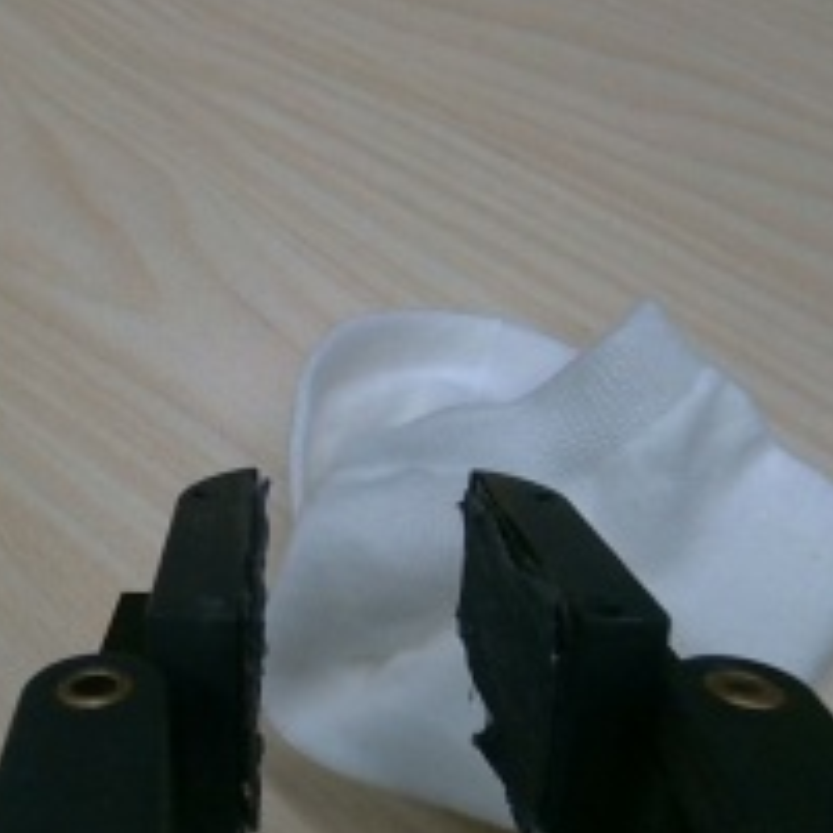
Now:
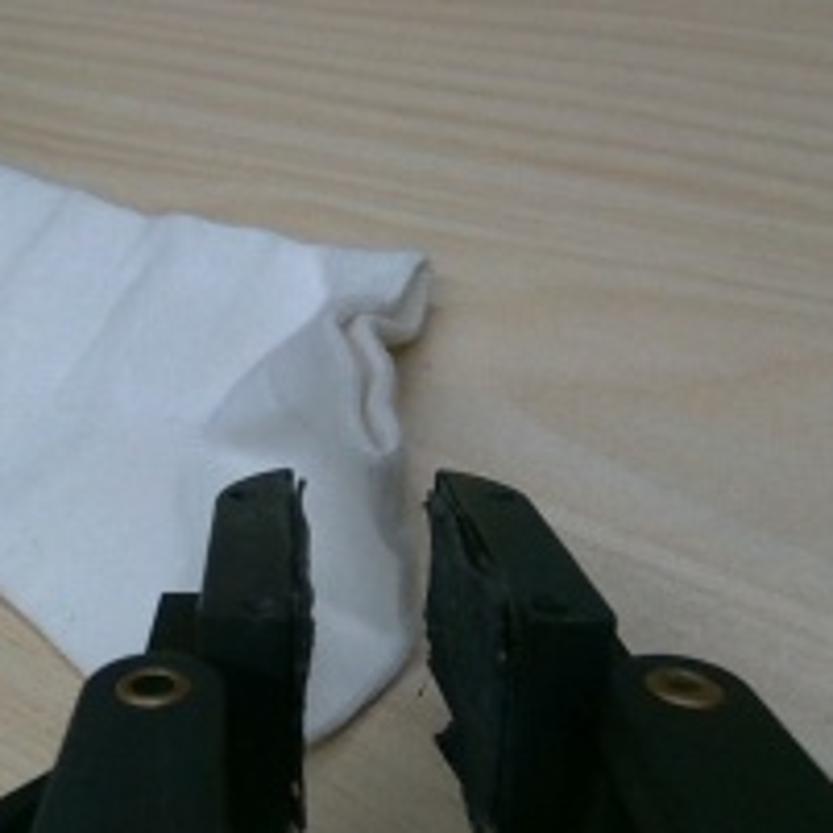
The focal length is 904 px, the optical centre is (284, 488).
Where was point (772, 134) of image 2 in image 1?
out of view
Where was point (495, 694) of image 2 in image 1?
on the gripper
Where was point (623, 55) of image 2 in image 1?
out of view
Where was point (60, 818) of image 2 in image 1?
on the gripper
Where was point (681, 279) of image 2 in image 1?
out of view
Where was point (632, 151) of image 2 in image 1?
out of view
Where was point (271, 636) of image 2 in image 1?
on the gripper
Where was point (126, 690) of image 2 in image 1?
on the gripper
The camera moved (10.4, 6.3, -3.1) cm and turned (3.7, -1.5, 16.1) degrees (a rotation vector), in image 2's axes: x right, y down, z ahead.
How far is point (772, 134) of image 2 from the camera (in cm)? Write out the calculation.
Match in image 1: out of view, so can't triangulate
Estimated depth ≈ 16.3 cm
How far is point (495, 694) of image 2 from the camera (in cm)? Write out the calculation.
Match in image 1: it moves with the camera, so can't triangulate
Estimated depth ≈ 7.3 cm
